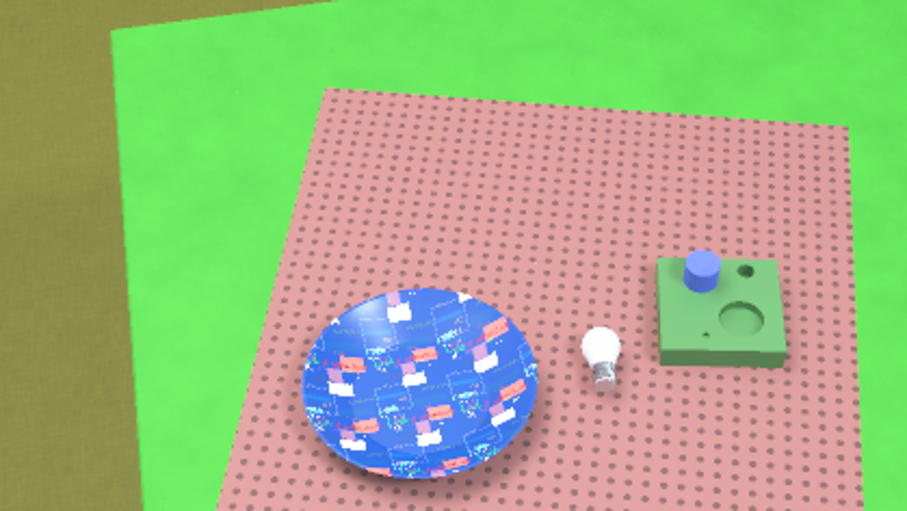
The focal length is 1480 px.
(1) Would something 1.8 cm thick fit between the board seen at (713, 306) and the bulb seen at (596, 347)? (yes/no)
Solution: yes
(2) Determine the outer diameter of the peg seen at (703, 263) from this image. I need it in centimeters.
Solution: 2.6
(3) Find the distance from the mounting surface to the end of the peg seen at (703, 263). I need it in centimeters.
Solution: 1.9
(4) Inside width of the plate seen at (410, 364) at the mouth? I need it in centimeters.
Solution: 16.2
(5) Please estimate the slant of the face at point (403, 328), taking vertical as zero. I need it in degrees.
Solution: 59
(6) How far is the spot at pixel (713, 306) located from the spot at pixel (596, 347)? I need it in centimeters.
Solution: 9.7
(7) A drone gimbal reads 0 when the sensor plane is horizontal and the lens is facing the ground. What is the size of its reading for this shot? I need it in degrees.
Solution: 41
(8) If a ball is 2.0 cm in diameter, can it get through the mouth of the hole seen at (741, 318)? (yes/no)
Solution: yes
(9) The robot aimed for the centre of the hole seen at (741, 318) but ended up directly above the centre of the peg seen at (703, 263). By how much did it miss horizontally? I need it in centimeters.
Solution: 4.6
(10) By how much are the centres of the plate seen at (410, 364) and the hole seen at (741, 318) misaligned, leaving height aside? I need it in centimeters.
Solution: 24.0
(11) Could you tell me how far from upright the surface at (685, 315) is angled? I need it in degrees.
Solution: 90
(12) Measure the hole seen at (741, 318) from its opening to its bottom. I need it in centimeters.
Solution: 0.8
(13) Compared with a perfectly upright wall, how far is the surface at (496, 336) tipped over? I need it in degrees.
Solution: 57
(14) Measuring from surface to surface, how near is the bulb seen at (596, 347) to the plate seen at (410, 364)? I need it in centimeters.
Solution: 3.8
